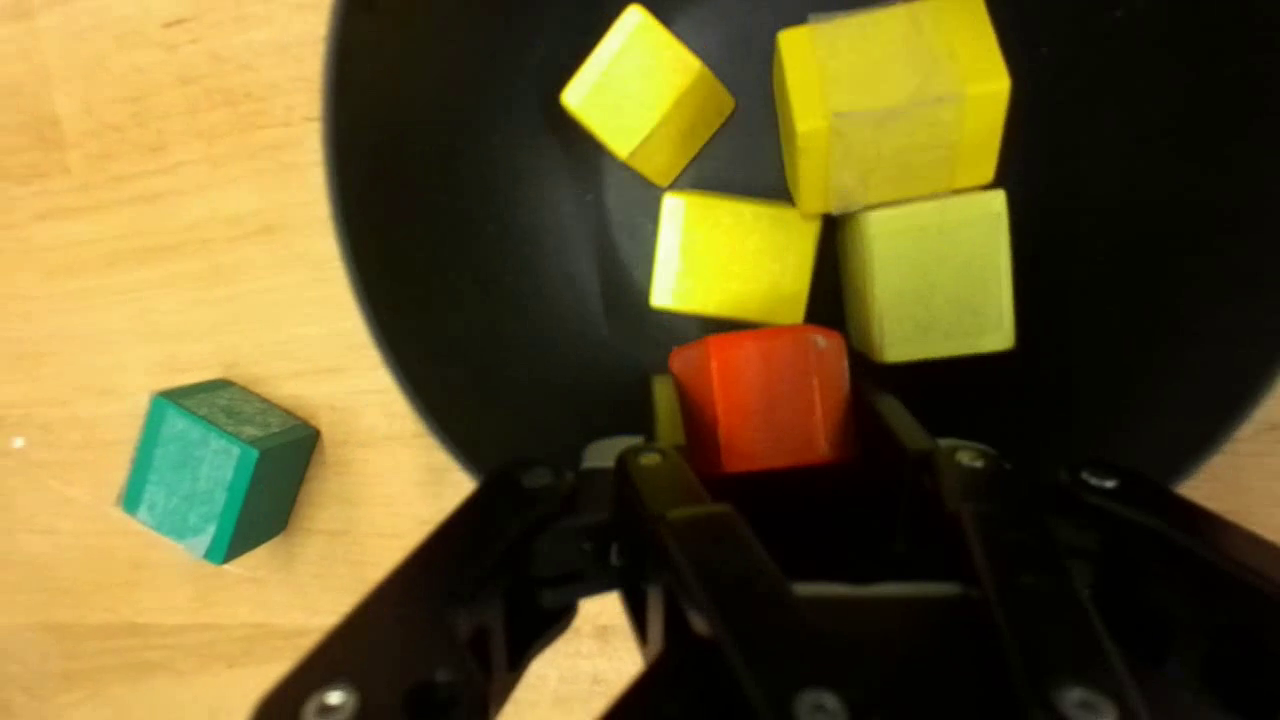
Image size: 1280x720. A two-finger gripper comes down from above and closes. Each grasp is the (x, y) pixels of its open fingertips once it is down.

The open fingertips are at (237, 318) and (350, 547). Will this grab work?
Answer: No

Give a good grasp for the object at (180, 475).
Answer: [[170, 356], [283, 576]]

